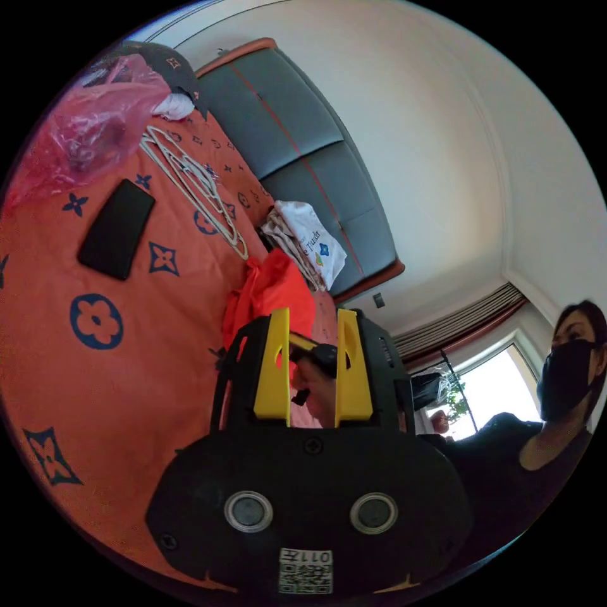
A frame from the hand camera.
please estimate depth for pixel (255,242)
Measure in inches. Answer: roughly 21.3 in
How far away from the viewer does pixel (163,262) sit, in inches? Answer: roughly 8.6 in
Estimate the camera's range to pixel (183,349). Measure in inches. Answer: roughly 8.2 in
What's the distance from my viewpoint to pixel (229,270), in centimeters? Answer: roughly 37.6 cm
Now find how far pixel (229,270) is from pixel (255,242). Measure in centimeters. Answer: roughly 21.1 cm
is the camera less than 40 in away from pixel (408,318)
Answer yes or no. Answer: no
